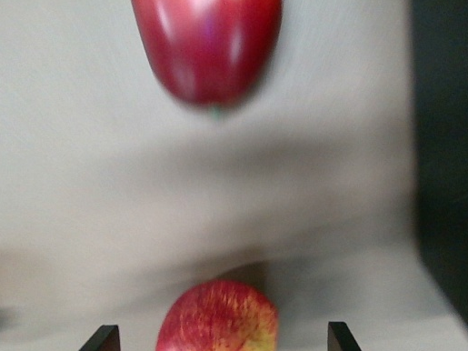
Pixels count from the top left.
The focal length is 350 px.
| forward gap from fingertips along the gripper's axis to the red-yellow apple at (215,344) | 0.7 centimetres. |
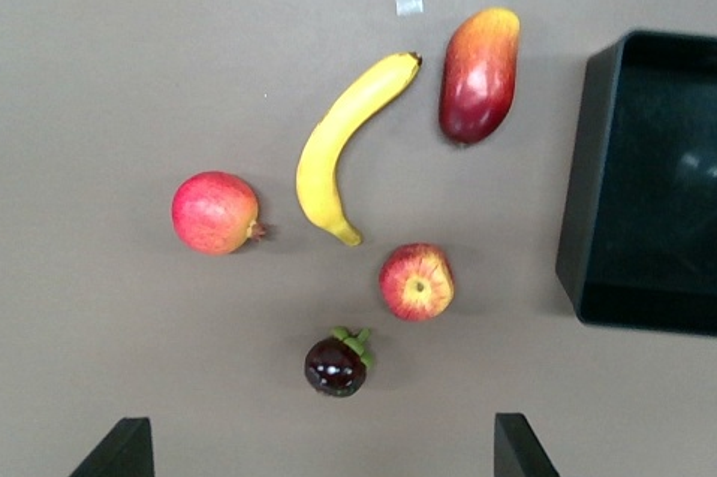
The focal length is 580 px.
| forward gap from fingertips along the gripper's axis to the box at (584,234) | 31.1 centimetres. |
